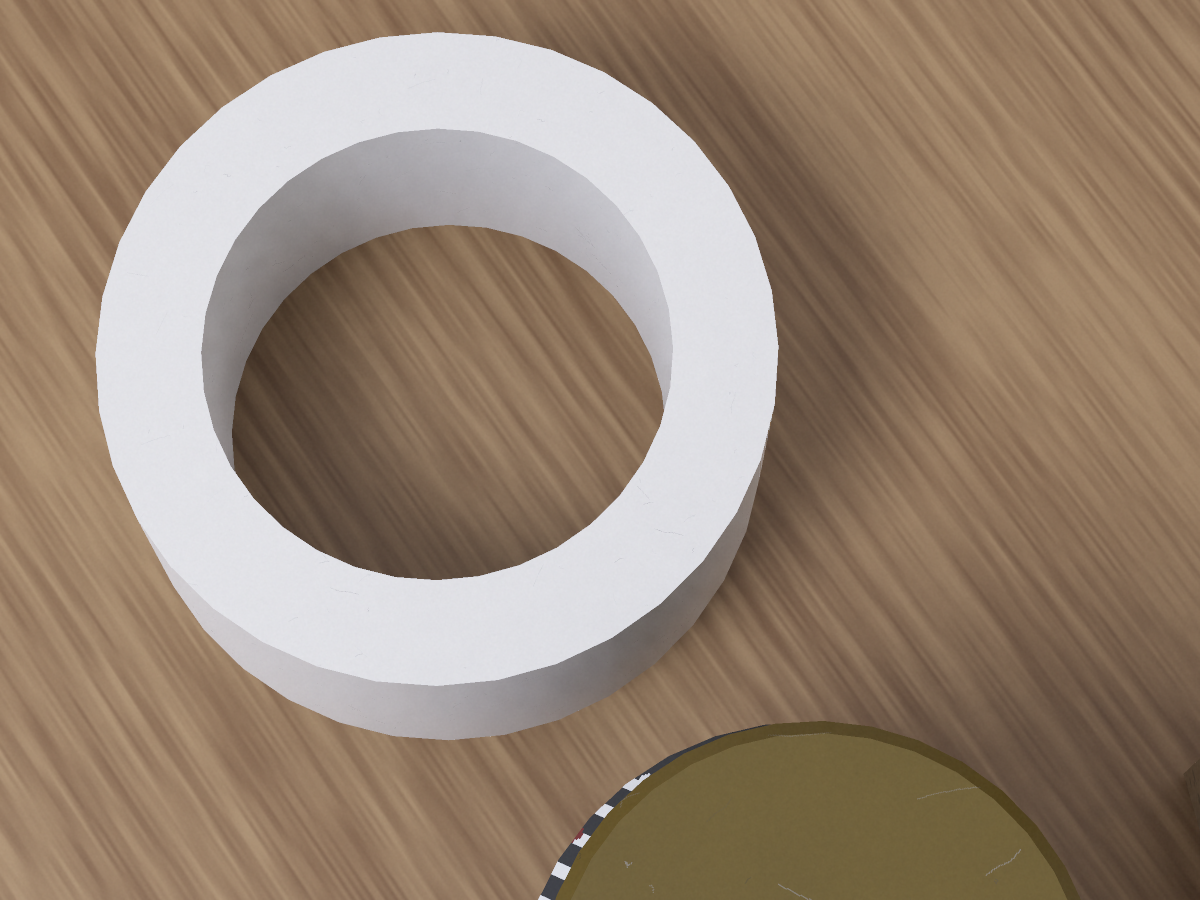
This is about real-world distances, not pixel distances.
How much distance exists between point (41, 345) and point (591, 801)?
0.13m

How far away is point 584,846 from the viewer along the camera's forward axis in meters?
0.43

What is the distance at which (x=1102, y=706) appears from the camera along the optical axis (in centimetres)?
56.2

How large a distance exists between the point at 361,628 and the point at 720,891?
10.9cm

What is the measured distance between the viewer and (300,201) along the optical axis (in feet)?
1.79

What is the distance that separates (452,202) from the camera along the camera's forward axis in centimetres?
57.2

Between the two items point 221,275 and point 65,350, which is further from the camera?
point 65,350

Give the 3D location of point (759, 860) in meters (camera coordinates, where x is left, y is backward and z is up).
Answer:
(-0.021, -0.427, -0.053)

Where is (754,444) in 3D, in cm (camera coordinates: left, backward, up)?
(-2.5, -52.4, 0.1)

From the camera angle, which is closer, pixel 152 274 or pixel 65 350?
pixel 152 274

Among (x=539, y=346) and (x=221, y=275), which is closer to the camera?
(x=221, y=275)

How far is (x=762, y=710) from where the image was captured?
0.56 meters

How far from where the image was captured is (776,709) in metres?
0.56

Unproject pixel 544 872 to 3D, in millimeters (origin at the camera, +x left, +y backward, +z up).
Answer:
(9, -554, -71)

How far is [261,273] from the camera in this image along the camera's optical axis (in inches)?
21.96

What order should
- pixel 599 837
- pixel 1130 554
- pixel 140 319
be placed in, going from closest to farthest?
1. pixel 599 837
2. pixel 140 319
3. pixel 1130 554

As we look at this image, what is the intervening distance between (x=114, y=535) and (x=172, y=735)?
0.04 metres

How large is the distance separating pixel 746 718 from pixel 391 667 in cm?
7.5

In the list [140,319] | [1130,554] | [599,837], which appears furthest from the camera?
[1130,554]

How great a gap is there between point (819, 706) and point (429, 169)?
113mm

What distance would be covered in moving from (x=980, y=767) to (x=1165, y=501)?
0.189ft

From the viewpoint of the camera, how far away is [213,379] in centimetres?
54.5

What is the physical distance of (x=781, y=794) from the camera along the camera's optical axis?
0.43 meters
